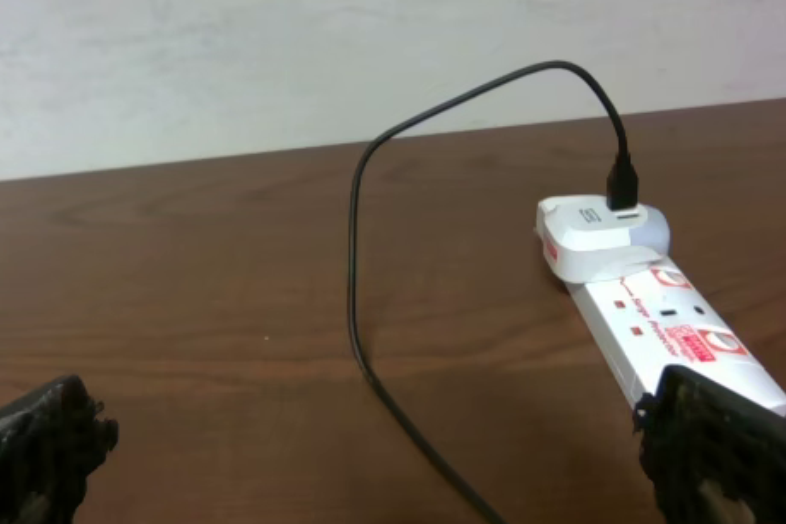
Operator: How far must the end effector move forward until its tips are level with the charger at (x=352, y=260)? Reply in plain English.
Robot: Around 0.291 meters forward.
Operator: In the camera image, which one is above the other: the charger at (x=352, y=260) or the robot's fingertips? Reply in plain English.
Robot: In the camera image, the charger at (x=352, y=260) is above the robot's fingertips.
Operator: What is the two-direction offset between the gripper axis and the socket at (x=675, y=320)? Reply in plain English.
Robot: The in-plane displacement from the gripper axis to the socket at (x=675, y=320) amounts to 0.169 meters to the right and 0.100 meters down.
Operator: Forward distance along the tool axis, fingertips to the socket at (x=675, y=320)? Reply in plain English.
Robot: Roughly 0.178 meters ahead of the tips.
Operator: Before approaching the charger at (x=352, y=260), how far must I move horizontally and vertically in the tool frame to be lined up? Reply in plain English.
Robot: Move the gripper 0.008 meters to the left and 0.125 meters down.
